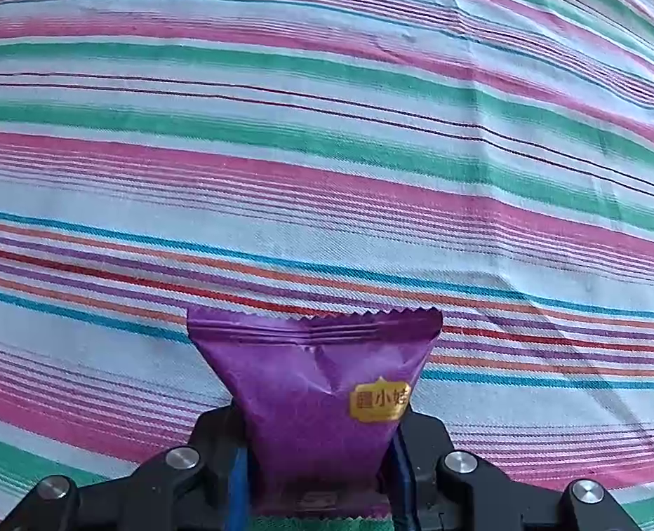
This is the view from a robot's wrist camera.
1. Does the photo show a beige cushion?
No
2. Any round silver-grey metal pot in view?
No
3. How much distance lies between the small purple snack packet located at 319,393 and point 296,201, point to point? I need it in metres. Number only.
0.079
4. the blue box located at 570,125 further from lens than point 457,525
Blue box not visible
